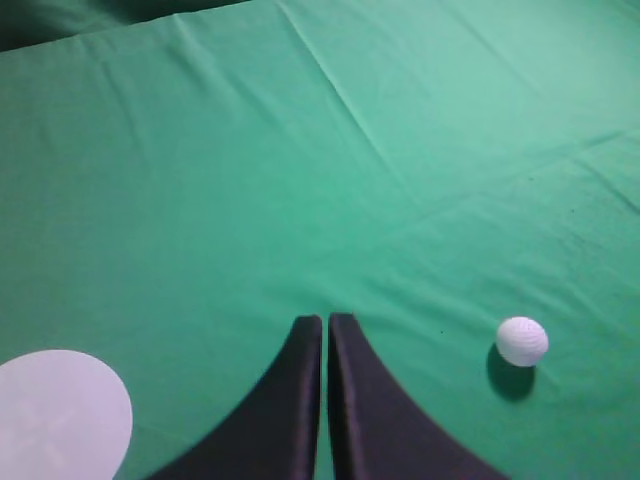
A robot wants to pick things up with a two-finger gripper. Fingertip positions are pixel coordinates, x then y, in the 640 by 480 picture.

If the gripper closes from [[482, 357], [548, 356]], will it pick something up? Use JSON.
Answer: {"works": true}

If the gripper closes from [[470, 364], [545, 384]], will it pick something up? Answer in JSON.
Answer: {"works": false, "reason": "slips"}

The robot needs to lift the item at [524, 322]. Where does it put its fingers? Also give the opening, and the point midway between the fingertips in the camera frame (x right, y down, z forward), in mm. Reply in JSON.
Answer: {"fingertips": [[489, 316], [538, 380]], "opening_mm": 60, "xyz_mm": [159, 103, 409]}

